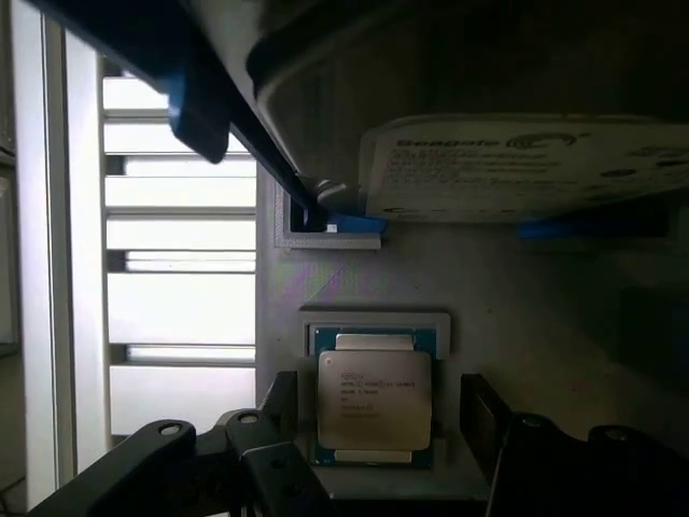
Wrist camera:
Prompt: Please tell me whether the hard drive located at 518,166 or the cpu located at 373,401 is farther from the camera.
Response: the cpu

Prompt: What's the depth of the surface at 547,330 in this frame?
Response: 17 centimeters

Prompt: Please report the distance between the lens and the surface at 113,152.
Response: 18 centimeters

